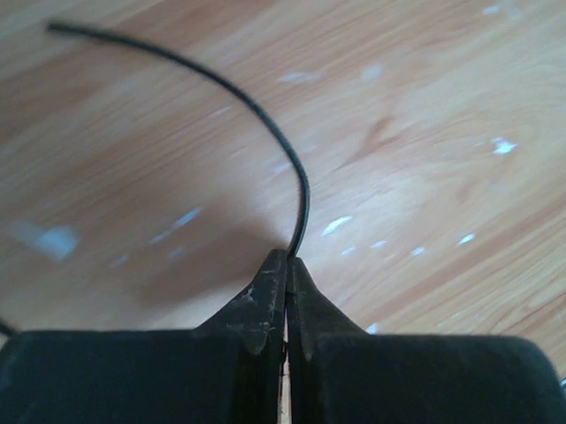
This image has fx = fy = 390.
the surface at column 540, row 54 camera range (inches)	6.3
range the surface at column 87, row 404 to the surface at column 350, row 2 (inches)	5.4
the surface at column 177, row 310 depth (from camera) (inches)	5.7
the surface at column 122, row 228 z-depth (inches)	5.1
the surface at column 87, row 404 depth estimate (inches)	1.2
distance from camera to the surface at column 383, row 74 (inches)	5.6
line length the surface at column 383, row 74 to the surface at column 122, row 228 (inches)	4.2
